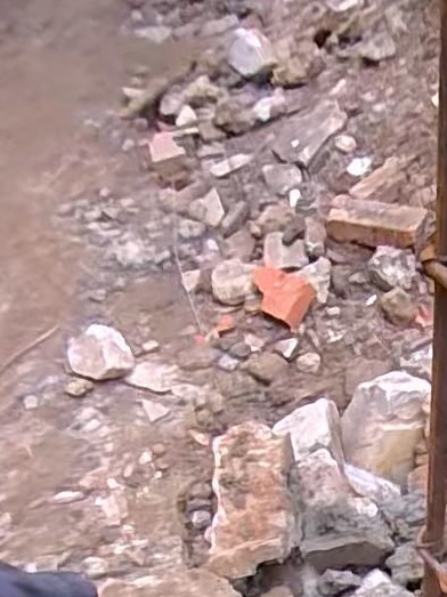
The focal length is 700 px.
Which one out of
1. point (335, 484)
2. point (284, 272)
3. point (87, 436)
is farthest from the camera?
point (284, 272)

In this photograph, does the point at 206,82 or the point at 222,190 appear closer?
the point at 222,190

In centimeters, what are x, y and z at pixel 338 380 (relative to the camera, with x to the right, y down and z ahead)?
(18.0, 13.0, 108.5)

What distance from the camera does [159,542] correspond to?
90.6 centimetres

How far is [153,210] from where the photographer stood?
4.785 ft

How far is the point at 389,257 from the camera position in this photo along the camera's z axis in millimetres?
1160

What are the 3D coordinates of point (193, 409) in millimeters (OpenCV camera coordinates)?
(-45, 171, 1068)

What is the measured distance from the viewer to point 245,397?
108.8cm

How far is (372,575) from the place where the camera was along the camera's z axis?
0.809 metres

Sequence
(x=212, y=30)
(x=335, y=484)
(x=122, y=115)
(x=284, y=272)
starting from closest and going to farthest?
(x=335, y=484) → (x=284, y=272) → (x=122, y=115) → (x=212, y=30)

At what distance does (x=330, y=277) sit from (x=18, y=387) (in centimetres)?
52.8

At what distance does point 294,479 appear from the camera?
886mm

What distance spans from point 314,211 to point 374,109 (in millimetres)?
236

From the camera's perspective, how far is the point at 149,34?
2.045 m

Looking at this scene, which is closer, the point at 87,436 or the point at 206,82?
the point at 87,436

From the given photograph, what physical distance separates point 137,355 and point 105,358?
0.077 meters

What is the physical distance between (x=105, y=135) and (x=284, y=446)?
3.197ft

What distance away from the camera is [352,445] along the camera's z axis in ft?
3.217

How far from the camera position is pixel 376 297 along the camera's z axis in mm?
1151

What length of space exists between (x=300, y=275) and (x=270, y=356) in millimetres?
152

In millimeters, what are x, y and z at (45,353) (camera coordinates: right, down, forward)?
(-291, 101, 1220)

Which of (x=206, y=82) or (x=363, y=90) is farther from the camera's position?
(x=206, y=82)

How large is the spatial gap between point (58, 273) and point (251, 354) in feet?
1.310
